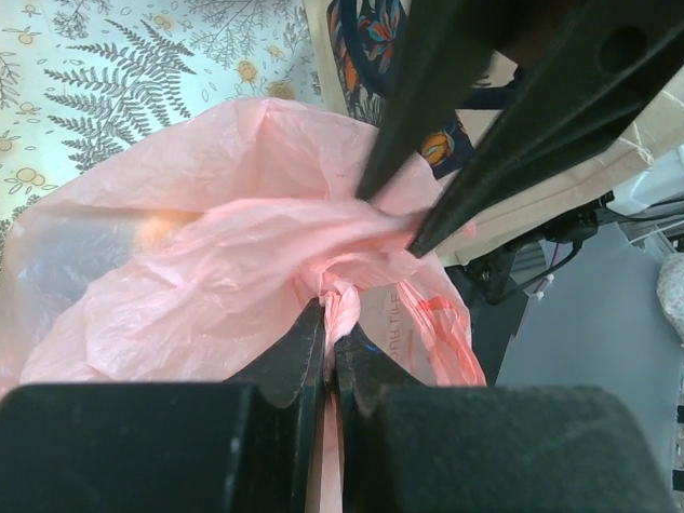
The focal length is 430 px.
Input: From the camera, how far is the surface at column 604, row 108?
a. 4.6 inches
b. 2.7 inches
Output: a
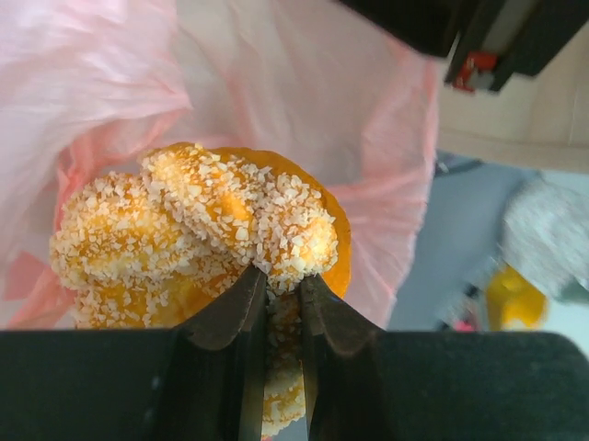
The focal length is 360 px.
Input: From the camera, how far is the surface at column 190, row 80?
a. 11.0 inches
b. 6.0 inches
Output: a
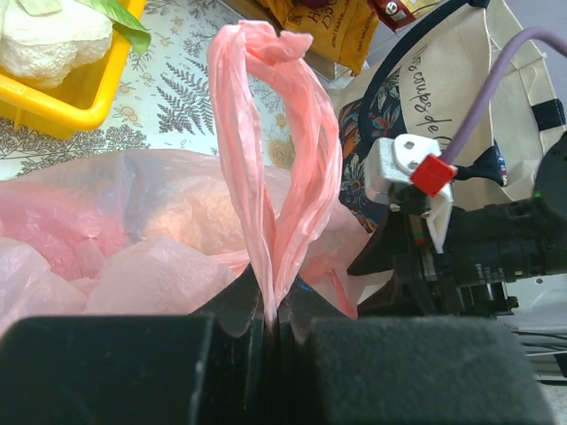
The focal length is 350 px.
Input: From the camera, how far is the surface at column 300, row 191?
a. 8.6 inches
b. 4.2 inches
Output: b
